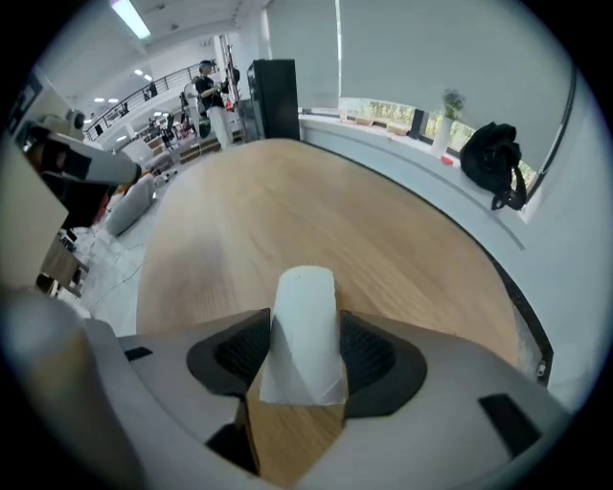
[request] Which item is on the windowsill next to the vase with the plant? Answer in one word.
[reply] Bag
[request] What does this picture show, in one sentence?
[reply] A gripper holds a white object over a wooden table in a bright indoor space, with a windowsill on the right and a person standing in the background.
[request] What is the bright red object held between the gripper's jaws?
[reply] The object between the jaws is white, not red.
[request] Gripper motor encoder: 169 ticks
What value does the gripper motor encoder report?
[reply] The gripper motor encoder reports 169 ticks.
[request] From the camera, how far is the spot at (394, 150) (millimetres)? Answer in JSON.
[reply] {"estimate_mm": 801}
